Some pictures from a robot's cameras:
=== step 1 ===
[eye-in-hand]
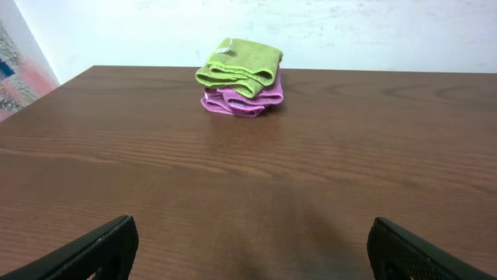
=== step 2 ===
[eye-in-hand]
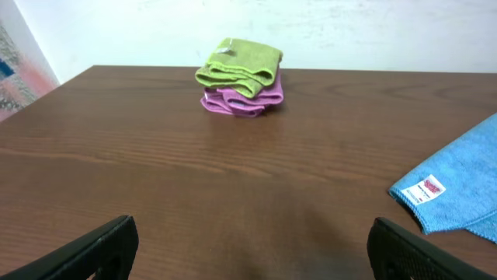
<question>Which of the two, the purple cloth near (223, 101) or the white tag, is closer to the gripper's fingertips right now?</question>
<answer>The white tag</answer>
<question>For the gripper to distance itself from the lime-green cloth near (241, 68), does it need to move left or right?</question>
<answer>Right</answer>
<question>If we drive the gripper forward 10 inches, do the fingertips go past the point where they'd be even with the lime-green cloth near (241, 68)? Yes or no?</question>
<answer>No</answer>
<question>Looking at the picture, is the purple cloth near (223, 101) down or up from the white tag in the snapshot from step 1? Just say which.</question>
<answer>Down</answer>
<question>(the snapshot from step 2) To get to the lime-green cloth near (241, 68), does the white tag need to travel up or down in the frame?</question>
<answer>Up</answer>
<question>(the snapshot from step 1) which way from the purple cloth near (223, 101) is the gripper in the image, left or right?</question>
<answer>Right</answer>
